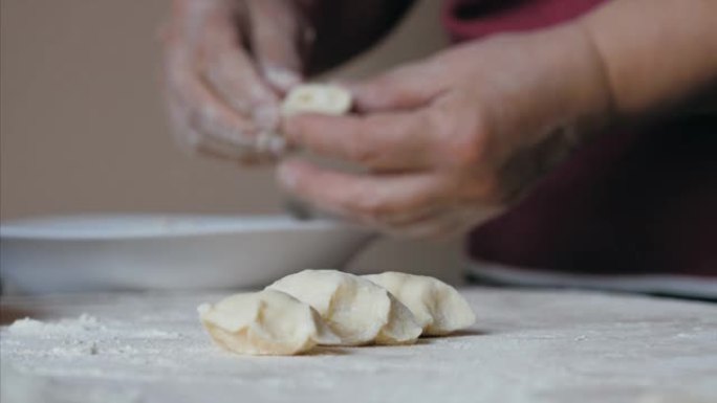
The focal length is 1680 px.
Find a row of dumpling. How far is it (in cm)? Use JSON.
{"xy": [334, 312], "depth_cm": 72.6}
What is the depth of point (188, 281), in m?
1.07
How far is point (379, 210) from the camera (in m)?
1.05
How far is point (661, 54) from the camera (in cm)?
99.7
